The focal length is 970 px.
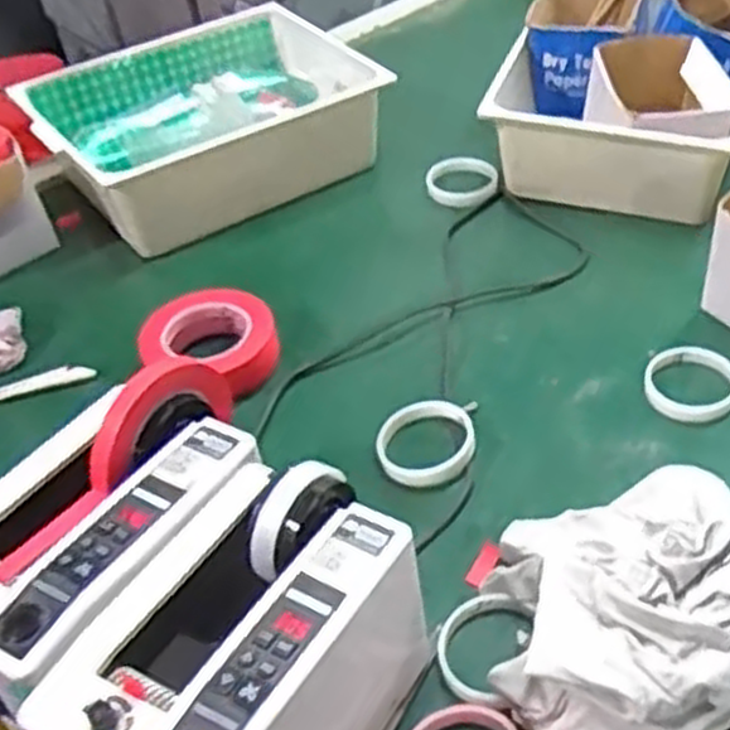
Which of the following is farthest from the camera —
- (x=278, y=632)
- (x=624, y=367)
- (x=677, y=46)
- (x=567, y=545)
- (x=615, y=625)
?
(x=677, y=46)

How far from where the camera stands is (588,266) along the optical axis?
1.000 metres

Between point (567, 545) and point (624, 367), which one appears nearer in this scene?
point (567, 545)

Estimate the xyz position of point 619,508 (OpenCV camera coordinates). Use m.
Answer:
(0.195, 0.110, 0.721)

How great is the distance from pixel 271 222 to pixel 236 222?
40 millimetres

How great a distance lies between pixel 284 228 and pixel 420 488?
0.434 metres

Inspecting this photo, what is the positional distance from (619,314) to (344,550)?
44.7cm

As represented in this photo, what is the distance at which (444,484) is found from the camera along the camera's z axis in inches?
31.72

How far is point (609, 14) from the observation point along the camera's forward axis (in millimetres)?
1228

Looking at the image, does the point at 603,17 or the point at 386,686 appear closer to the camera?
the point at 386,686

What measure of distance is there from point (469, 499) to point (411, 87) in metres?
0.731

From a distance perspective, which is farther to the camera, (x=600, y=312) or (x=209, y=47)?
(x=209, y=47)

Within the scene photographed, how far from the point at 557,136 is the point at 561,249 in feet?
0.410

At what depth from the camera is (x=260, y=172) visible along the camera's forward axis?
1114mm

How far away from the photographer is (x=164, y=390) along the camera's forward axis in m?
0.700

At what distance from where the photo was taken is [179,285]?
105.3 cm

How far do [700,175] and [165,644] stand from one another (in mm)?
727

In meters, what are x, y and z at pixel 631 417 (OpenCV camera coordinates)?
(0.236, 0.047, 0.835)

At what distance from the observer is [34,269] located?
112.4 centimetres

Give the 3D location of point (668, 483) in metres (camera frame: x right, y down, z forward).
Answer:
(0.233, 0.091, 0.717)

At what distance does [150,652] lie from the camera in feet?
1.962

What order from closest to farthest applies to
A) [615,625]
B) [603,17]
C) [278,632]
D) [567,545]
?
[278,632] < [615,625] < [567,545] < [603,17]

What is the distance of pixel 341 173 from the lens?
118.3 centimetres
